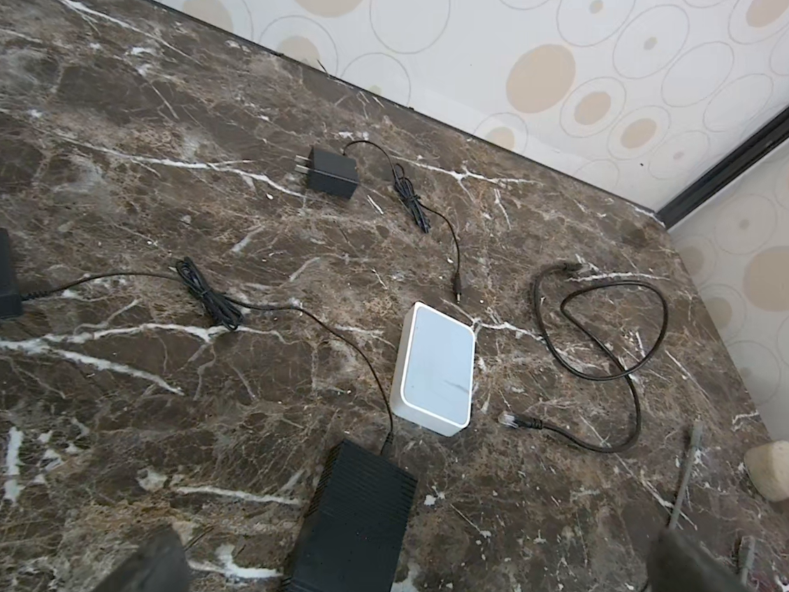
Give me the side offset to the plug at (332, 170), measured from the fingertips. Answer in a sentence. The off-center distance of the plug at (332, 170) from the gripper centerline is 3.1 in left.
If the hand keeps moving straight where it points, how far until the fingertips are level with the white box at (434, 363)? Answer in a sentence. For the fingertips to be even with the white box at (434, 363), the arm must advance 11.5 in.
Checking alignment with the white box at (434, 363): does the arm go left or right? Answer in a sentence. The lateral correction needed for the white box at (434, 363) is to the right.
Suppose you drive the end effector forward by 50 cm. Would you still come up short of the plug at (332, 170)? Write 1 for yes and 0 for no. 0
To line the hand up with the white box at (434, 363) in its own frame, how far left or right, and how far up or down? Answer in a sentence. To center the white box at (434, 363) on the tool axis, the gripper moves 0.8 in right and 6.1 in down.
